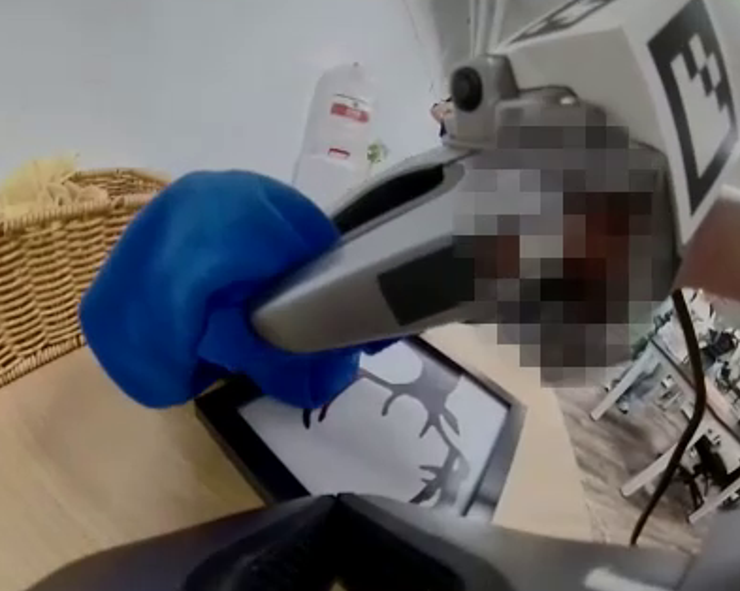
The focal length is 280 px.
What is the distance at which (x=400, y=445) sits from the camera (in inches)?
5.79

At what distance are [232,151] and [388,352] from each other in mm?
1091

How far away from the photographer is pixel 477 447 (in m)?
0.166

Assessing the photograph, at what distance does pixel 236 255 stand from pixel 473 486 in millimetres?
170

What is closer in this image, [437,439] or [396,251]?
[396,251]

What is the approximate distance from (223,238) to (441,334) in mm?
250

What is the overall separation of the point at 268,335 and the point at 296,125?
4.889ft

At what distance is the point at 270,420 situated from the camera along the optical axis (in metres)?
0.130

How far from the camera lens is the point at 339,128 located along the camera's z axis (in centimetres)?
137.5

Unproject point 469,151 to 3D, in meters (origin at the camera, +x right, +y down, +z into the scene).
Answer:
(0.048, -0.069, 0.133)

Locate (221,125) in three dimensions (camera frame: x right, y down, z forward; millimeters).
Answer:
(-483, -616, 869)

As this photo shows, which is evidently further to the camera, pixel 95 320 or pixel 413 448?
pixel 413 448

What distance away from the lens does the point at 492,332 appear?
36.1 cm

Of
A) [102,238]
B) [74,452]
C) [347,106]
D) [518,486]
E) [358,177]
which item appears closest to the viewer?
[74,452]

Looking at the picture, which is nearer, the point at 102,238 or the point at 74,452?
the point at 74,452

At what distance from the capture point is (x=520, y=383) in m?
0.273

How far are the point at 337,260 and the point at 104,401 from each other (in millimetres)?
144

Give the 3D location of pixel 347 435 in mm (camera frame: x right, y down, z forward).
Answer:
(-11, 76, 141)

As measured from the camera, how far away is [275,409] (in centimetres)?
13.8

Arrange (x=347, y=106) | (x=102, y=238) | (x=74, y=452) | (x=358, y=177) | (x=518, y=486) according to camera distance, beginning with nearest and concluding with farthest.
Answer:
(x=74, y=452) < (x=102, y=238) < (x=518, y=486) < (x=347, y=106) < (x=358, y=177)

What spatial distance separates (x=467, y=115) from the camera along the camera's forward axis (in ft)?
0.438

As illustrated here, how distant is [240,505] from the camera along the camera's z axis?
92 millimetres

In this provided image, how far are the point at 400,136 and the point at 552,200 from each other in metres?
3.275
